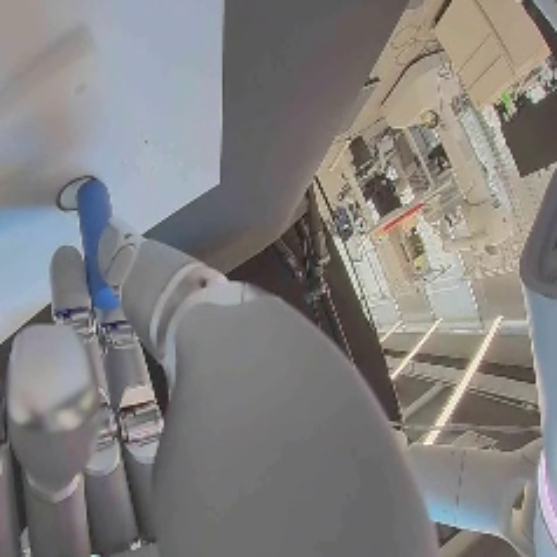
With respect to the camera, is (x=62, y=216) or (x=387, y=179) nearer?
(x=62, y=216)

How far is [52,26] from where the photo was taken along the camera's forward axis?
0.217 ft

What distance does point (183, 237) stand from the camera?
0.998ft

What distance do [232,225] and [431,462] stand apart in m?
0.38

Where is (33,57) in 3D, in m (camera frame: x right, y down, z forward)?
(-0.066, -0.057, 0.067)

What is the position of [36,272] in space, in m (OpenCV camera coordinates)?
(-0.146, -0.009, 0.156)

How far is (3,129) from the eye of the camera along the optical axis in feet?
0.24

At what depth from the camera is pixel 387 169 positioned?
3410 mm

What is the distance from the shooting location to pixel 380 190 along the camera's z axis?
3294 mm

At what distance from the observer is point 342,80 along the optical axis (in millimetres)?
235

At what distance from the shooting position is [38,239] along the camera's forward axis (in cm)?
13.2

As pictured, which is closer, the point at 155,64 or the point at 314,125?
the point at 155,64

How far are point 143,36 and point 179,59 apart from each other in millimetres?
23

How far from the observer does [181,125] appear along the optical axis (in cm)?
15.5

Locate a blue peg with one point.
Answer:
(92, 235)

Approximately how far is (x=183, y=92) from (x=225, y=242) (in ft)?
0.98

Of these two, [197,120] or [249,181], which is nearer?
[197,120]

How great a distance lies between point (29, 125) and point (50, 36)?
2.8cm
